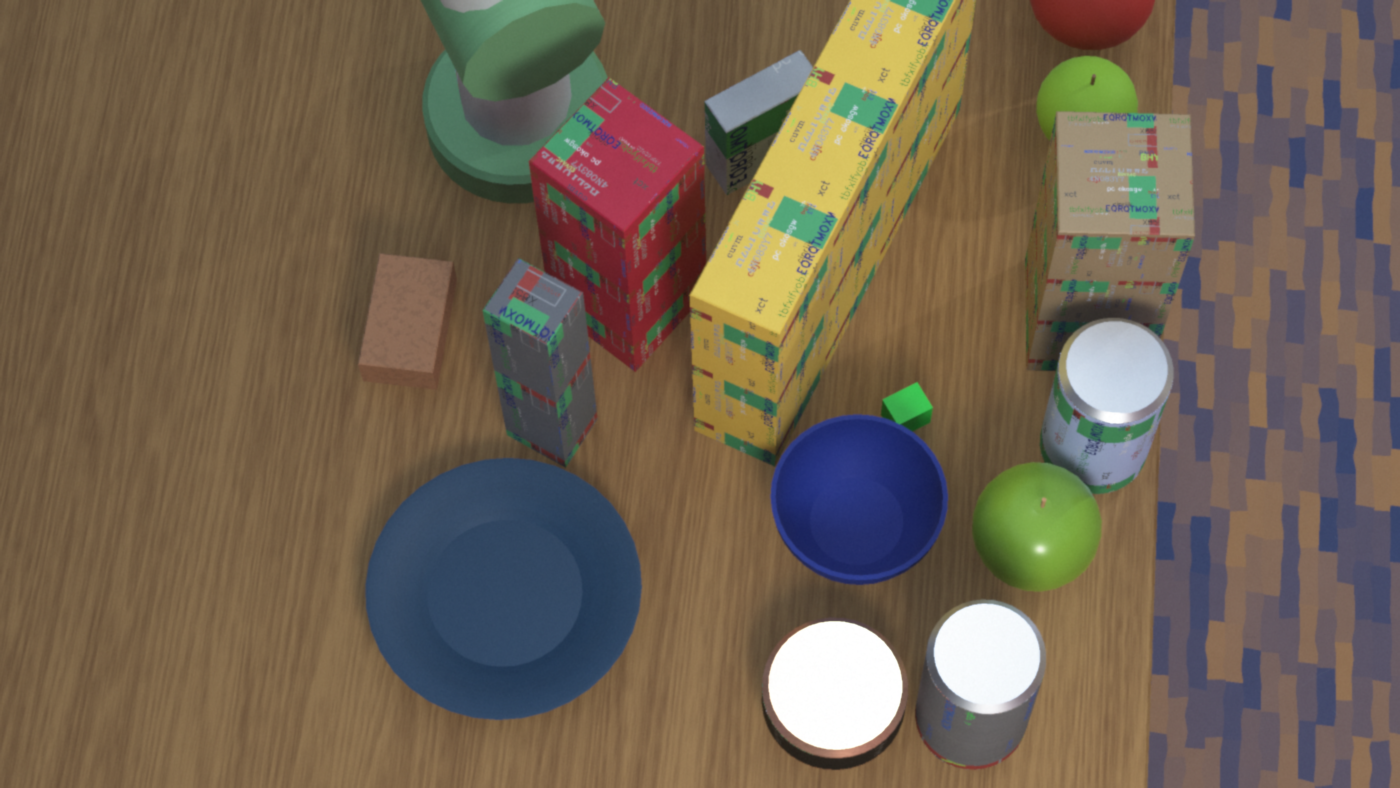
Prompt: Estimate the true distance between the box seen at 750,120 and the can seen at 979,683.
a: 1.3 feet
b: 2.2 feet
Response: a

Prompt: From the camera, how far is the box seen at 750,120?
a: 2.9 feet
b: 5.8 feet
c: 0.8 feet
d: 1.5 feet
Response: b

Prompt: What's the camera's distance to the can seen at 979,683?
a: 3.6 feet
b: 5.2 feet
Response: b

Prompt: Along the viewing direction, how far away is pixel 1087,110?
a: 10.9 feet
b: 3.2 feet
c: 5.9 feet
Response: c

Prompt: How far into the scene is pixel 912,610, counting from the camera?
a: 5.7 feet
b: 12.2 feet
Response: a

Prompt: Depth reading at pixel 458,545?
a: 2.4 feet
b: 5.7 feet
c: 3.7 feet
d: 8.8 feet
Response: b

